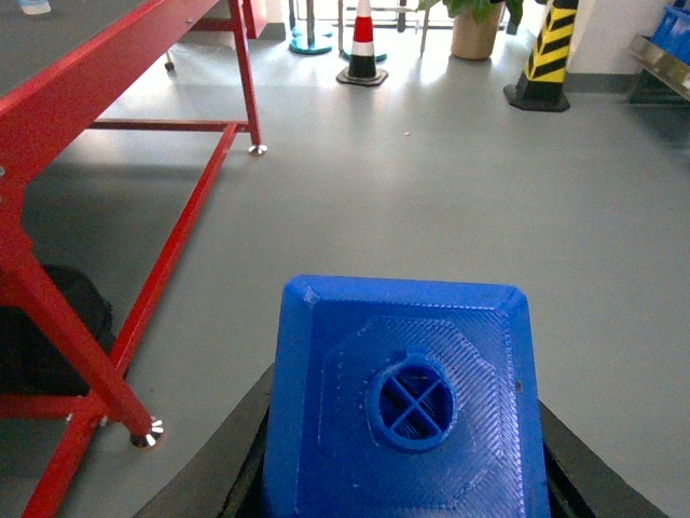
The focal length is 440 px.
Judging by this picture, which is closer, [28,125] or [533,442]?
[533,442]

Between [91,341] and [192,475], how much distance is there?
2.872 ft

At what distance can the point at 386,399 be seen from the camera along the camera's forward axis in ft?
0.217

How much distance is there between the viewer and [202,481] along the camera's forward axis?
0.061m

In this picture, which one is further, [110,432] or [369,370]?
[110,432]

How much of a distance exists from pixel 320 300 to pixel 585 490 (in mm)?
48

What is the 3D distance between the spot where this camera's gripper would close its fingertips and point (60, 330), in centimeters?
80.3

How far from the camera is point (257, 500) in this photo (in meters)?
0.067

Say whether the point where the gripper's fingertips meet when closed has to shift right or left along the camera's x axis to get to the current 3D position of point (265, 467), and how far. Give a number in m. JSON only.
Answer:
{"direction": "left", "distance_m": 0.022}

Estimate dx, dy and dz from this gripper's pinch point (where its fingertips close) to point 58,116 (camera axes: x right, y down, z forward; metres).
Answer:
(-0.482, -0.269, 0.592)

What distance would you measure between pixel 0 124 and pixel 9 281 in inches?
8.54

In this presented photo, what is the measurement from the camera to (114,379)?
2.876 ft

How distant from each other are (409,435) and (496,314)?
2.4cm

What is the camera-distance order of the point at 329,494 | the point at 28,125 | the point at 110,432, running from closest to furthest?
the point at 329,494 → the point at 28,125 → the point at 110,432

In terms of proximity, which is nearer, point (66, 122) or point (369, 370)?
point (369, 370)

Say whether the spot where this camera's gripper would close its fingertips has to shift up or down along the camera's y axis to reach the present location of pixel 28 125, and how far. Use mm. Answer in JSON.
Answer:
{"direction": "up", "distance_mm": 232}

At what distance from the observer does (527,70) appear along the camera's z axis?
246.5 cm

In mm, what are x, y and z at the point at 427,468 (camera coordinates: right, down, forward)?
(11, 30, 64)

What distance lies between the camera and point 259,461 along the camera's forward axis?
7.0cm

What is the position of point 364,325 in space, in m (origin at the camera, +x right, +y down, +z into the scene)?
(0.002, 0.009, 0.069)

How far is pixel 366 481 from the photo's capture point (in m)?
0.063

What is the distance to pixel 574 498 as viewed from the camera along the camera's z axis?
0.066 metres

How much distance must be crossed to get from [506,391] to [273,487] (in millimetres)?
39

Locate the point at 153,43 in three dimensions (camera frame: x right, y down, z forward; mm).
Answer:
(-457, -515, 983)

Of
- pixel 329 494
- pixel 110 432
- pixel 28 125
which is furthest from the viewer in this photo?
pixel 110 432

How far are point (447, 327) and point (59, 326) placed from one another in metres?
0.825

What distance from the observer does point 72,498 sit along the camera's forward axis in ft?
3.173
